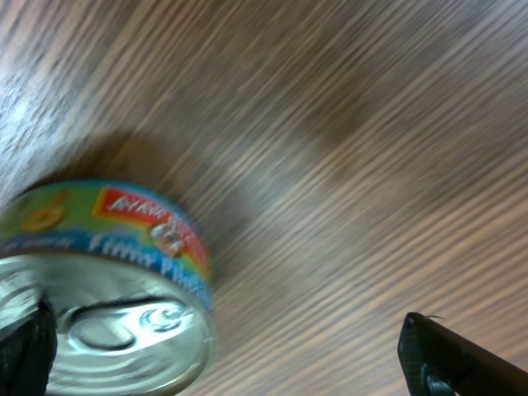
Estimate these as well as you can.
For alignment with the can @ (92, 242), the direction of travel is left.
